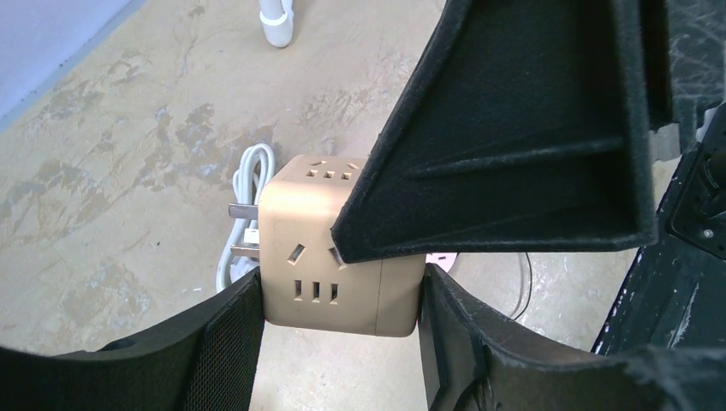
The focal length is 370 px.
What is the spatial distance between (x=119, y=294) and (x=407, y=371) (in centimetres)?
31.5

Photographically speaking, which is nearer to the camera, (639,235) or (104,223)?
(639,235)

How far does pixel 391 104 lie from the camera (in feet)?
1.507

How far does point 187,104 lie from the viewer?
17.98 inches

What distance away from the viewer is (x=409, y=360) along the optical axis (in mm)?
373

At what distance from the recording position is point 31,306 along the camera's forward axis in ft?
1.260

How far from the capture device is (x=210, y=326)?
0.085 meters

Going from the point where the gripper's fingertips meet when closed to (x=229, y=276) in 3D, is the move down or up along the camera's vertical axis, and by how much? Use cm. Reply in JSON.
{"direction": "down", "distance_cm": 4.2}

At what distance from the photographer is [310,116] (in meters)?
0.453

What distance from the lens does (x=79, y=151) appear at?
437 mm

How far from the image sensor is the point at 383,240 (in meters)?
0.106

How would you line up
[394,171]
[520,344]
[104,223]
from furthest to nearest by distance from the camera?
1. [104,223]
2. [394,171]
3. [520,344]

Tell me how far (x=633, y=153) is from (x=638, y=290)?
415mm

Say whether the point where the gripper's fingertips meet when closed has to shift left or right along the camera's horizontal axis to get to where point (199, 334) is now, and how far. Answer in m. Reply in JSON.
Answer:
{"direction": "left", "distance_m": 0.029}

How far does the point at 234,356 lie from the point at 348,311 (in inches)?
1.65

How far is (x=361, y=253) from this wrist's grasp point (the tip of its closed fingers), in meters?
0.041

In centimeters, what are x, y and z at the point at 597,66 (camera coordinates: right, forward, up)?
(4.5, 7.1, 2.8)

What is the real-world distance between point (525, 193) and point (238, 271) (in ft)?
1.058

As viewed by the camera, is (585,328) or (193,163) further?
(193,163)

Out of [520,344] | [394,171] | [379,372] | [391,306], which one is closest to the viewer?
[520,344]

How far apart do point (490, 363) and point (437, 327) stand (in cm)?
3.9

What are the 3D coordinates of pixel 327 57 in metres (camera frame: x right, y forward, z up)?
(-0.054, 0.479, 0.197)

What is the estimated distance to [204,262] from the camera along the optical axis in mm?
400

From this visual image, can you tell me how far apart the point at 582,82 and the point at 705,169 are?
0.491 m

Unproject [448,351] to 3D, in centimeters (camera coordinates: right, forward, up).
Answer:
(2.0, 9.4, -3.7)

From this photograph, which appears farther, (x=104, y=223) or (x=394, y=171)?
(x=104, y=223)

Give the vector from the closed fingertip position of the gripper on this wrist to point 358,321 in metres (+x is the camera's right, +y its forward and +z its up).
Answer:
(0.004, -0.020, -0.015)
